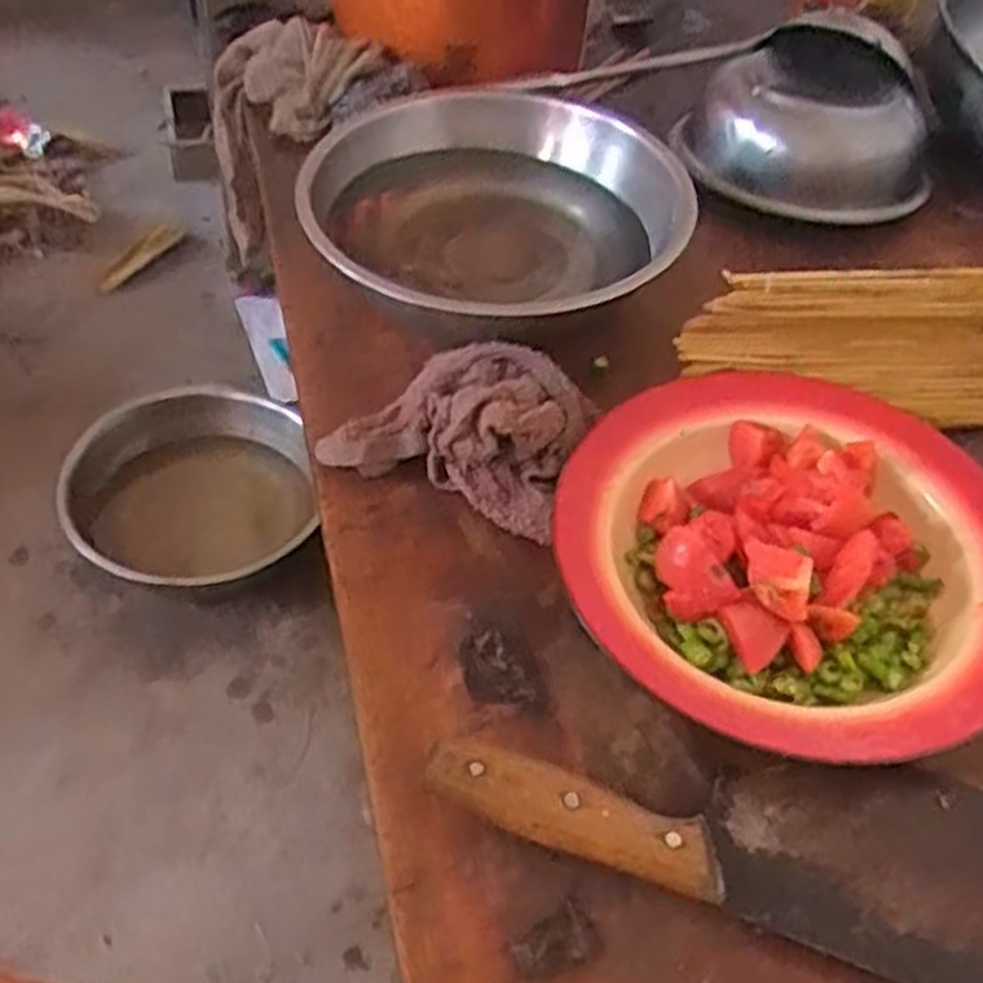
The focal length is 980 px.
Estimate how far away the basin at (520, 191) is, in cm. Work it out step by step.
Opposite edges: (293, 203), (697, 203)
True size ≈ 24.0 cm
Size in the image = 697 − 293 = 404 px
Depth = focal length × true size / size in the image = 980 × 24.0 / 404 = 58.2 cm
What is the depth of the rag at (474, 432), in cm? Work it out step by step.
Opposite edges: (314, 446), (551, 534)
True size ≈ 13.5 cm
Size in the image = √((551 − 314)² + (534 − 446)²) = 253 px
Depth = focal length × true size / size in the image = 980 × 13.5 / 253 = 52.3 cm
